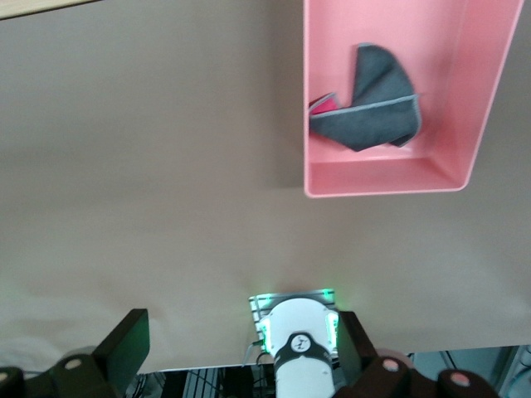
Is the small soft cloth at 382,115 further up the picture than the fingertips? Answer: yes
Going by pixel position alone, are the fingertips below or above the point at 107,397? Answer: above
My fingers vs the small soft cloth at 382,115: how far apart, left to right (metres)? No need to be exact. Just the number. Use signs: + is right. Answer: 0.20
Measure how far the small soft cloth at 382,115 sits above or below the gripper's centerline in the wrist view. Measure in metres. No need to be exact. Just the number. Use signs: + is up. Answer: 0.15
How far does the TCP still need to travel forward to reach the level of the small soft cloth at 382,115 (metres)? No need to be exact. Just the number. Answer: 0.36
